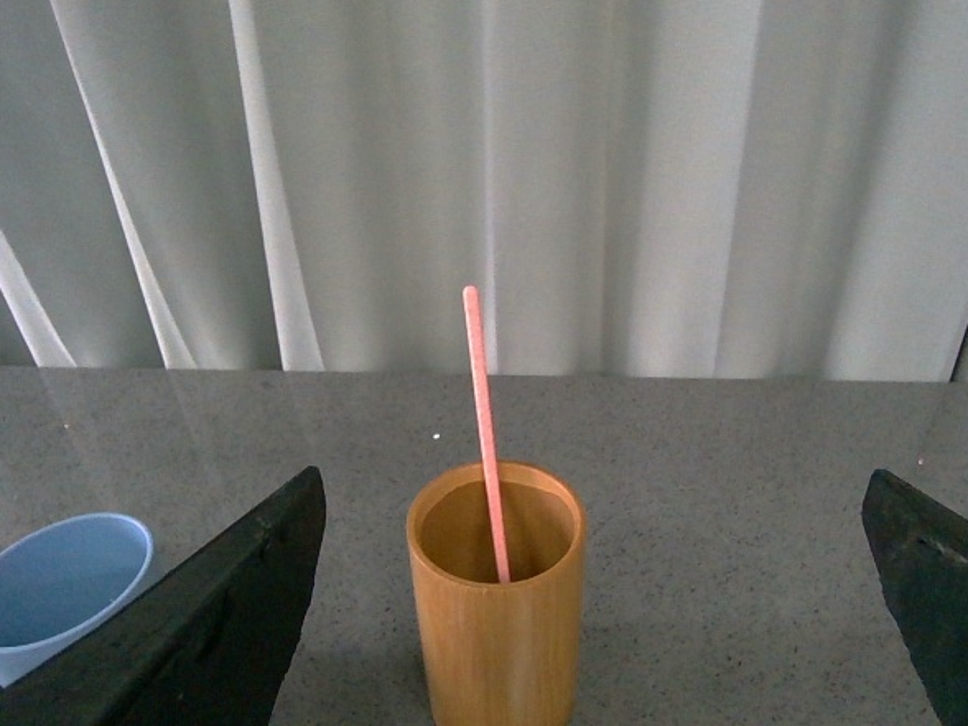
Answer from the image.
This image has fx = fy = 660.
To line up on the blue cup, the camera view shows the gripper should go down.
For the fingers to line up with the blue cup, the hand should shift 9.9 in left.
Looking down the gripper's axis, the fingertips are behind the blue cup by 6.3 in.
